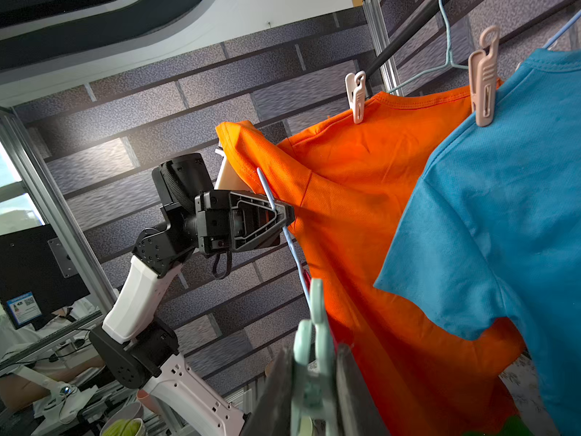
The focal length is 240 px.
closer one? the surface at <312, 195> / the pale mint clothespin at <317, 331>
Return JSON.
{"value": "pale mint clothespin at <317, 331>"}
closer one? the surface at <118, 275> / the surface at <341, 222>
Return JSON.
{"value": "surface at <341, 222>"}
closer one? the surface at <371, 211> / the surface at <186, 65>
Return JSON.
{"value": "surface at <371, 211>"}
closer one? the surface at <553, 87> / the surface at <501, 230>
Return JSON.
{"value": "surface at <553, 87>"}
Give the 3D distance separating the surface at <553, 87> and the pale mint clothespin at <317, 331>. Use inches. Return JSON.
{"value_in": 11.2}
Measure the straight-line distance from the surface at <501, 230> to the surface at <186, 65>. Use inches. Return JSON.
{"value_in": 31.0}
